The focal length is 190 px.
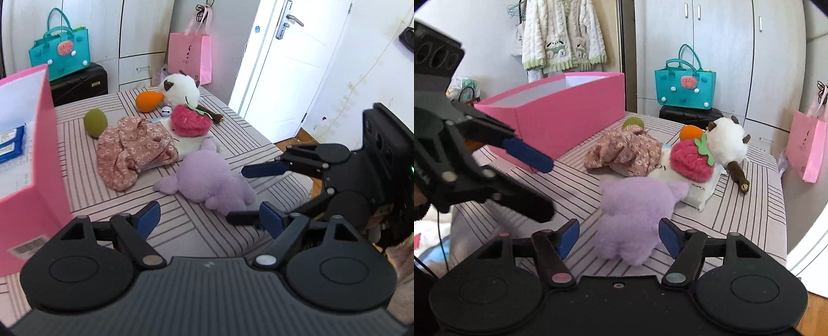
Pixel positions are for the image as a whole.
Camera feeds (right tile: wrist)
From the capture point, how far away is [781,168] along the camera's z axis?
78.5 centimetres

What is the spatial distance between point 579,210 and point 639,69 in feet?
3.53

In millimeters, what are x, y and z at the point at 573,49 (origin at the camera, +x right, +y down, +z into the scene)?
(-265, -773, 937)

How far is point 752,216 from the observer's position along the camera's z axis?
0.629 ft

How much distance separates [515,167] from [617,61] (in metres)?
1.17

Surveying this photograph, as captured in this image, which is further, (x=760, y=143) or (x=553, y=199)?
(x=760, y=143)

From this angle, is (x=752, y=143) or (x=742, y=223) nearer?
(x=742, y=223)

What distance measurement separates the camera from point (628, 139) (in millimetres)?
219

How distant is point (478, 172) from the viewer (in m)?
0.08

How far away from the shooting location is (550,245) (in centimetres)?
8.6

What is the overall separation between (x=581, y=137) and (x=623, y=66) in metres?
0.72

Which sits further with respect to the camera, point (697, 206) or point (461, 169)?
point (697, 206)

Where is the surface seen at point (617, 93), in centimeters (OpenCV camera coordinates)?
(-0.1, -18.1, 38.3)

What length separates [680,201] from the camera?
22.0 cm

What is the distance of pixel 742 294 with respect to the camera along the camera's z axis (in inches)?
1.73

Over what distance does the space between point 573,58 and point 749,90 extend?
1021 millimetres

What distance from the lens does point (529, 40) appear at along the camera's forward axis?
2.433 ft
